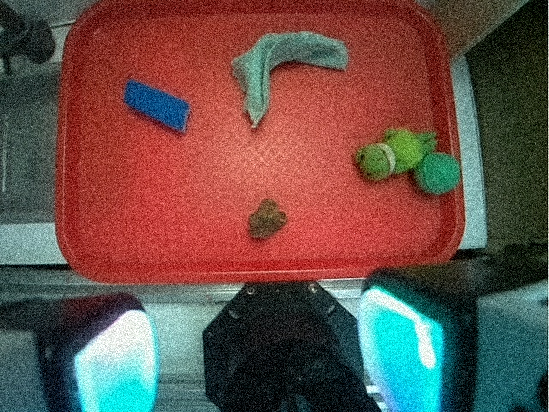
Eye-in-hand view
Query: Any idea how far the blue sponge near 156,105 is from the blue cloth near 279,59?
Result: 12.6 cm
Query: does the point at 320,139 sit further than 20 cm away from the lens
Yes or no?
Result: Yes
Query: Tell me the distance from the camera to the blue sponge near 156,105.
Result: 26.6 cm
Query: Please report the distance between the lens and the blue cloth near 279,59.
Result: 26.9 cm
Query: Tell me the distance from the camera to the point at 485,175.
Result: 29.1 cm
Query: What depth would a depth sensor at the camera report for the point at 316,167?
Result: 28.0 cm
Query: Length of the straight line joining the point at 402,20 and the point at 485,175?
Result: 19.2 cm
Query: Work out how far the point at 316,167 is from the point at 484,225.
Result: 19.4 cm
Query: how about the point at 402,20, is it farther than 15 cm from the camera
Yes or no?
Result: Yes
